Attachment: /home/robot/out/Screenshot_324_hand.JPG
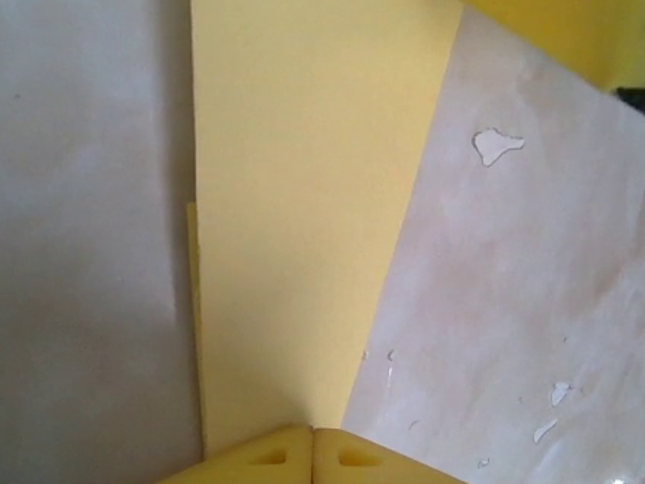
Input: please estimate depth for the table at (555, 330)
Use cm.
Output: The range from the camera to the table at (555, 330) is 14.3 centimetres.
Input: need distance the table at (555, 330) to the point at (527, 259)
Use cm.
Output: The actual distance between the table at (555, 330) and the point at (527, 259) is close to 2.6 centimetres.
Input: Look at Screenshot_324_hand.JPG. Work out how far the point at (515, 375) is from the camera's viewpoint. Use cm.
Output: The distance between the lens and the point at (515, 375) is 13.5 centimetres.
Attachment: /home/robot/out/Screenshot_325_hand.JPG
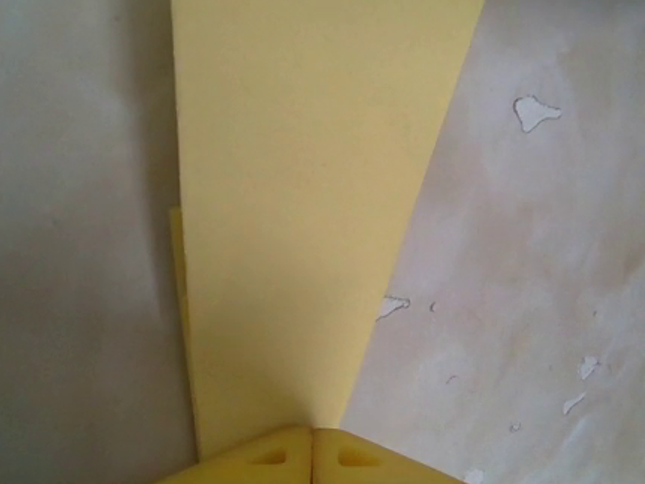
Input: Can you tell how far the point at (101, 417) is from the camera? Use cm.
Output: The point at (101, 417) is at a depth of 7.3 centimetres.
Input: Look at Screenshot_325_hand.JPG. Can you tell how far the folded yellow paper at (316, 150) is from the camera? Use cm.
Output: Looking through the camera, the folded yellow paper at (316, 150) is about 8.1 centimetres away.
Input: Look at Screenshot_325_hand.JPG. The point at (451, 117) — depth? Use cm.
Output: The point at (451, 117) sits 10.4 centimetres from the camera.
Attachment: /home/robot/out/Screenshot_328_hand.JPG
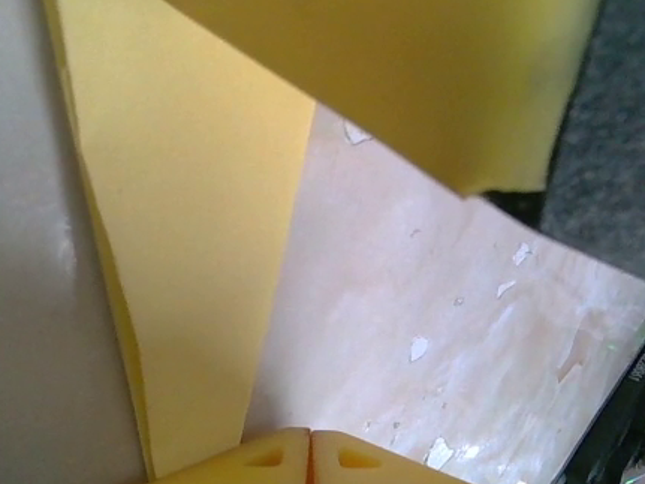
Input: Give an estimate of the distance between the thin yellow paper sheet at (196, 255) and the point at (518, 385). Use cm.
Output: A string stretched from the thin yellow paper sheet at (196, 255) to the point at (518, 385) would measure 14.5 centimetres.
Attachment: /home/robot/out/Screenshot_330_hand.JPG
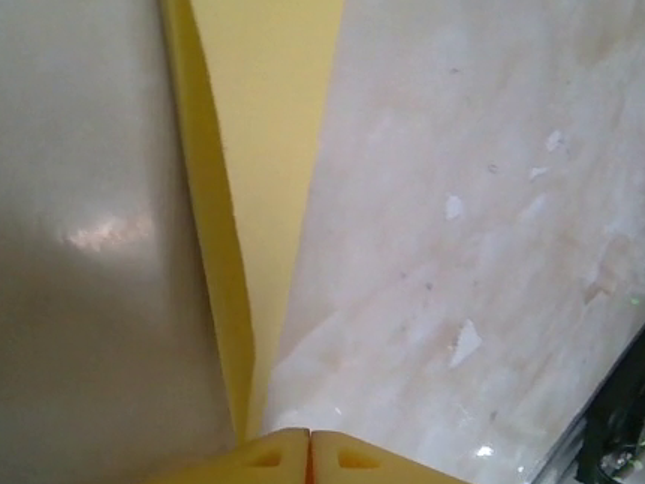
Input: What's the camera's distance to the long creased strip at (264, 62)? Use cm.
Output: Measured from the camera, the long creased strip at (264, 62) is 7.2 centimetres away.
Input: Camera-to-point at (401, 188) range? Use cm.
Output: In camera coordinates, the point at (401, 188) has a depth of 10.7 centimetres.
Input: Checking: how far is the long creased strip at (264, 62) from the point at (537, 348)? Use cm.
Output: From the long creased strip at (264, 62) to the point at (537, 348) it is 15.5 centimetres.
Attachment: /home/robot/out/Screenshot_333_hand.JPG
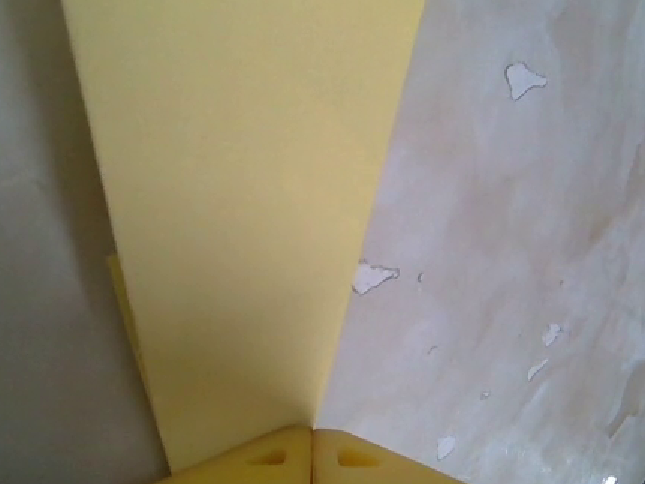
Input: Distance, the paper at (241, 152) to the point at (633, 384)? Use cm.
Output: Between the paper at (241, 152) and the point at (633, 384), the distance is 21.3 centimetres.
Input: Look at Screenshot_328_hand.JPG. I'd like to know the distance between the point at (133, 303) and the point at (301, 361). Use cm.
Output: A straight line from the point at (133, 303) to the point at (301, 361) would be 3.6 centimetres long.
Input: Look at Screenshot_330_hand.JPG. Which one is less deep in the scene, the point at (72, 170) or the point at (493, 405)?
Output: Weighing the point at (72, 170) against the point at (493, 405) for camera distance, the nearer is the point at (72, 170).
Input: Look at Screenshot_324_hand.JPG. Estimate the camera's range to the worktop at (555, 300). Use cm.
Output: Along the camera's viewing axis, the worktop at (555, 300) is 14.1 centimetres out.
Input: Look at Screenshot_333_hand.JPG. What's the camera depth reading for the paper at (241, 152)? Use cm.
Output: Looking through the camera, the paper at (241, 152) is about 6.9 centimetres away.
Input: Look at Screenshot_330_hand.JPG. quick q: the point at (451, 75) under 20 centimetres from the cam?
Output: yes
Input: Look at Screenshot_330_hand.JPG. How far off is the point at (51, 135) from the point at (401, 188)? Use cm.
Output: From the point at (401, 188) to the point at (51, 135) it is 6.4 centimetres.
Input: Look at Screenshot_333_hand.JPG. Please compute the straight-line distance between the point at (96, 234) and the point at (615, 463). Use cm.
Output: The straight-line distance between the point at (96, 234) and the point at (615, 463) is 24.1 centimetres.
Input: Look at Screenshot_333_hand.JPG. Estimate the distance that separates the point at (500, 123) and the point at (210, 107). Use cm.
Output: The segment joining the point at (500, 123) and the point at (210, 107) has a length of 6.9 centimetres.
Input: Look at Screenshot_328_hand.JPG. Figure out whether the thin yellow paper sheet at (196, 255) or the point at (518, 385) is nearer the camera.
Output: Comparing the point at (518, 385) with the thin yellow paper sheet at (196, 255), the nearer to the camera is the thin yellow paper sheet at (196, 255).
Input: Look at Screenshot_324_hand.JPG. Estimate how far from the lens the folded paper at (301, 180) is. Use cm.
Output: The folded paper at (301, 180) is at a depth of 8.5 centimetres.
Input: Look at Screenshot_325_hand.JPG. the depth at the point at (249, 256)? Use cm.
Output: Looking through the camera, the point at (249, 256) is about 7.8 centimetres away.
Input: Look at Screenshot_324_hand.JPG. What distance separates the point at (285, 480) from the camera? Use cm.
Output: The depth of the point at (285, 480) is 7.4 centimetres.
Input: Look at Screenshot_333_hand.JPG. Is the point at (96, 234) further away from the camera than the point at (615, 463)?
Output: no
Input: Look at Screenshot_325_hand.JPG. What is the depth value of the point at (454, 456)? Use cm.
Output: The camera sees the point at (454, 456) at a depth of 12.2 centimetres.
